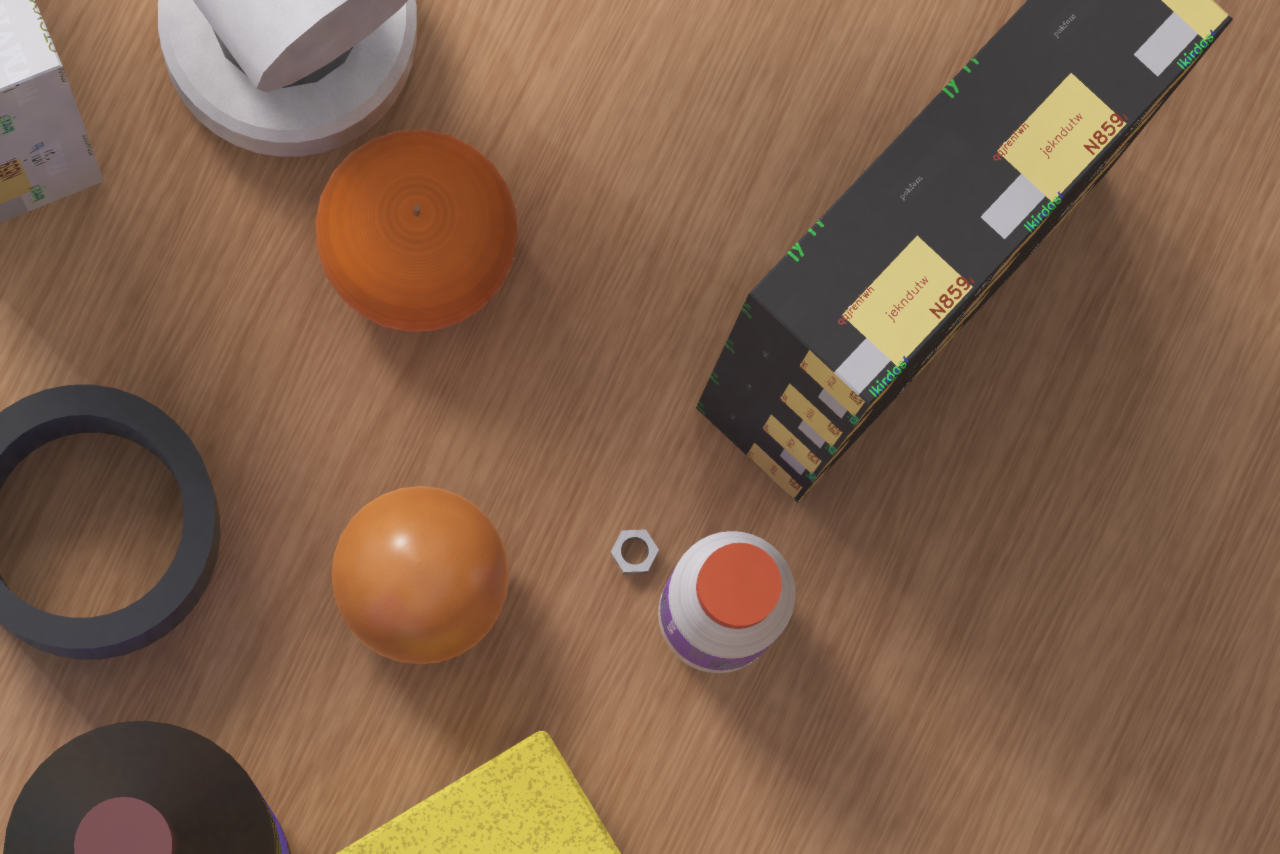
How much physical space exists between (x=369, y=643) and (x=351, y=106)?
20.6cm

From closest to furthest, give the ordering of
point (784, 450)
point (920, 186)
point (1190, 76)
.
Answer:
point (920, 186), point (784, 450), point (1190, 76)

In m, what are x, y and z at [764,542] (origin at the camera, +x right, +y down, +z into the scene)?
(0.046, 0.042, 1.569)

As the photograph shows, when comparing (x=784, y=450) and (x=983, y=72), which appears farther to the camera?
(x=784, y=450)

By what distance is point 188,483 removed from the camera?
1592 mm

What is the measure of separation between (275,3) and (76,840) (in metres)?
0.33

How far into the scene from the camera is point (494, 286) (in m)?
1.61

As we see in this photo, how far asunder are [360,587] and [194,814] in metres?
0.24

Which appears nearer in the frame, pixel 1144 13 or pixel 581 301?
pixel 1144 13

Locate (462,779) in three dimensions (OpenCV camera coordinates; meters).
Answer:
(-0.066, 0.131, 1.592)

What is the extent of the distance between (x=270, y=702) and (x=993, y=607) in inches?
11.04

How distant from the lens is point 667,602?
5.197 ft

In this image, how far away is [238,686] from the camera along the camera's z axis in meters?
1.63

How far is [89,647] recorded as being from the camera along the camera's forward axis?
158.2 cm

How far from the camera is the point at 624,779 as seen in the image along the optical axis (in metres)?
1.63

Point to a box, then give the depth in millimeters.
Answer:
(943,223), 1401 millimeters

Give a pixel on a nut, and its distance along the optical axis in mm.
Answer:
(640, 537), 1638 mm

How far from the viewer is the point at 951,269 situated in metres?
1.40

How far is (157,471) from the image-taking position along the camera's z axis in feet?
5.38
